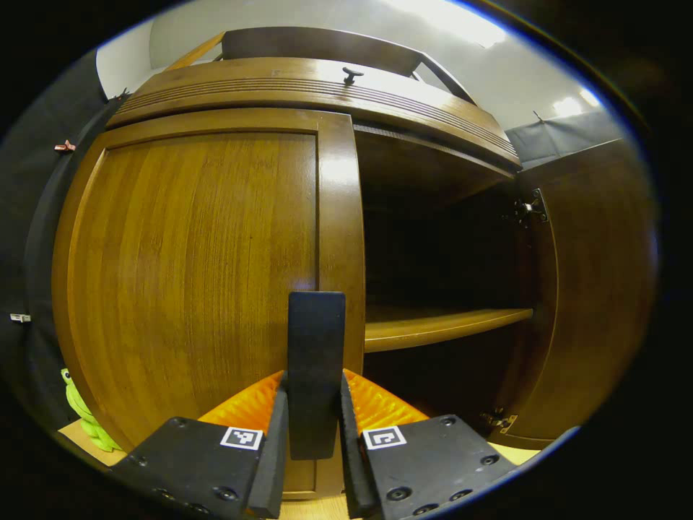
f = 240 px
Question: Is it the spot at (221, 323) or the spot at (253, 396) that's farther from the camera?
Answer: spot at (221, 323)

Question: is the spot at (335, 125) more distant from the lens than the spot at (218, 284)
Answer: yes

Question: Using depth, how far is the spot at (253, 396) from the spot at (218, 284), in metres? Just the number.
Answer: 0.083

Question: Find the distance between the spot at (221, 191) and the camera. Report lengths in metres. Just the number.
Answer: 0.137

